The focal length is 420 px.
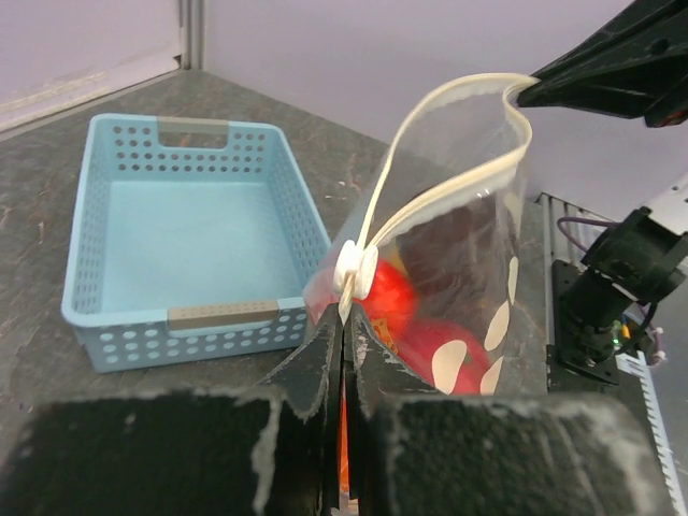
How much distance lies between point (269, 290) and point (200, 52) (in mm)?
621

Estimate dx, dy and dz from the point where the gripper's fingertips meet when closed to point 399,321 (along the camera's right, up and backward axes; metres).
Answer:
(0.029, -0.017, -0.083)

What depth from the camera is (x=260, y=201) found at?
1.774ft

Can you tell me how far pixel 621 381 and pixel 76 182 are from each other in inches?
26.36

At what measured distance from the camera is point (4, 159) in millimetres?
487

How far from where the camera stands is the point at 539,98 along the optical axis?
26.9cm

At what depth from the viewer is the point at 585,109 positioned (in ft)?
0.910

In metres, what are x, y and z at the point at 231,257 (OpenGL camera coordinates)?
(-0.130, 0.000, -0.458)

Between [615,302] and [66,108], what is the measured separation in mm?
769

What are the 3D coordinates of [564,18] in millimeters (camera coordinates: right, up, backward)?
(312, 347, -604)

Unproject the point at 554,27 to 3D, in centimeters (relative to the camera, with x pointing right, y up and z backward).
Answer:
(30.1, 34.0, -61.4)

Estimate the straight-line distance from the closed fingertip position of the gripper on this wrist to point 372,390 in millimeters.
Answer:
73

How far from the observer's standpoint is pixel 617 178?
2.354 feet

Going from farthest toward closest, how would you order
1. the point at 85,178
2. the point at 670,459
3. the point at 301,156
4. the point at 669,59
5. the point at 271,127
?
the point at 301,156 → the point at 271,127 → the point at 670,459 → the point at 85,178 → the point at 669,59

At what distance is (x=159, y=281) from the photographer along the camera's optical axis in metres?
0.411

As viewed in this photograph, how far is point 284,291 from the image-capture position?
441mm

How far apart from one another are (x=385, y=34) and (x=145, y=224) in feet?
1.637

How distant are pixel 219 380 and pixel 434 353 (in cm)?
20.4

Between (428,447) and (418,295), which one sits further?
(418,295)

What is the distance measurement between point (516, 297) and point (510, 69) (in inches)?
14.83

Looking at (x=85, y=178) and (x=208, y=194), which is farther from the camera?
(x=208, y=194)

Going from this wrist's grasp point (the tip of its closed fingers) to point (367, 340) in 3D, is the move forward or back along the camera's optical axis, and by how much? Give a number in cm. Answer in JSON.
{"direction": "back", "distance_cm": 4.1}

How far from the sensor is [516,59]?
2.146ft

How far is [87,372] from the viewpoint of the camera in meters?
0.331

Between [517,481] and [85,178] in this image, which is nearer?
[517,481]

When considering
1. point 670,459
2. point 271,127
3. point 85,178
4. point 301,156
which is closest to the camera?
point 85,178

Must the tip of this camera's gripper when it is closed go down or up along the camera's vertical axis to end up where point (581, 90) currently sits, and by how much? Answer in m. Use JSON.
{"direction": "up", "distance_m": 0.124}
